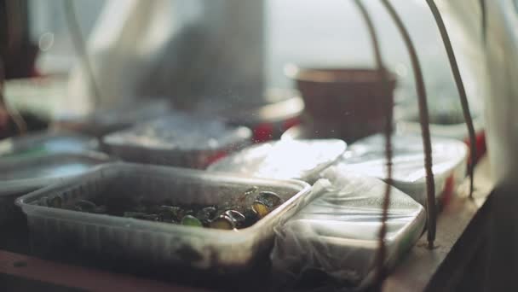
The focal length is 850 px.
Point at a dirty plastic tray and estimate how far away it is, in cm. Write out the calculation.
Position in the image: (159, 234)
Edges: (24, 211), (290, 216)
Span in pixels = sqrt((290 - 24)^2 + (216 - 211)^2) = 266 px
Actual span: about 16.0 cm
Depth = focal length * actual span / span in pixels = 850 * 16.0 / 266 = 51.1 cm
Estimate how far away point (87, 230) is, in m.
0.510
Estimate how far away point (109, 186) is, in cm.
58.6
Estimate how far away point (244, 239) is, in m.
0.489
